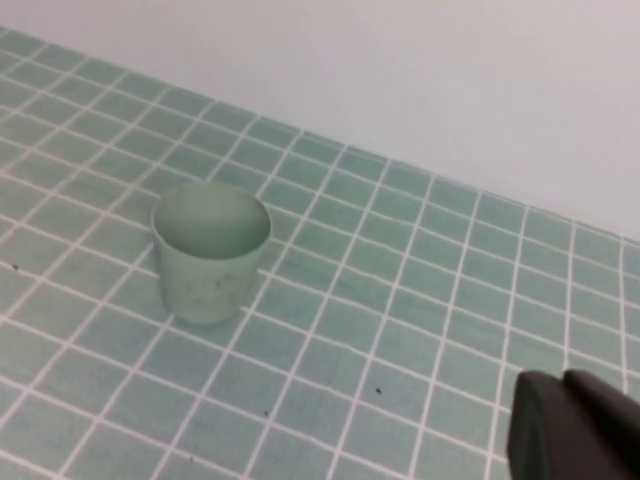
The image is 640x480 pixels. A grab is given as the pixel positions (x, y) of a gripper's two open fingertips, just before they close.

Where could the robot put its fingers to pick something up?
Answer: [[142, 240], [276, 253]]

